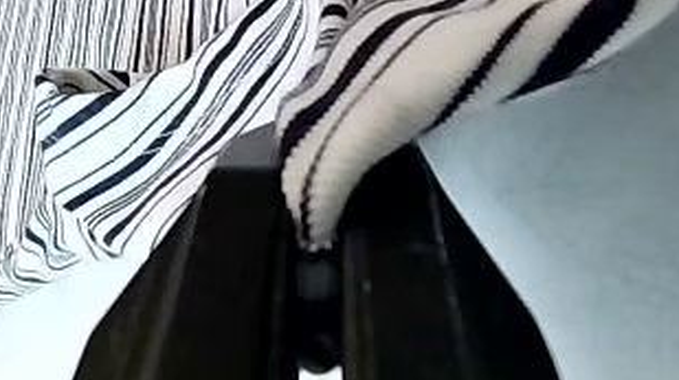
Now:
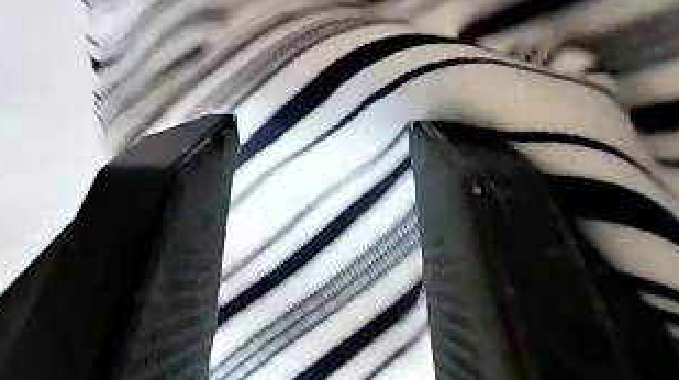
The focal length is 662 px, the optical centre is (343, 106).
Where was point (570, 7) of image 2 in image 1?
moved
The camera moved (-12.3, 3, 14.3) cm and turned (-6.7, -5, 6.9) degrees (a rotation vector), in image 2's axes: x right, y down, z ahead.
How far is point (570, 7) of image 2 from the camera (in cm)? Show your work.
In image 1: it moved, so can't triangulate
Depth ≈ 9.9 cm
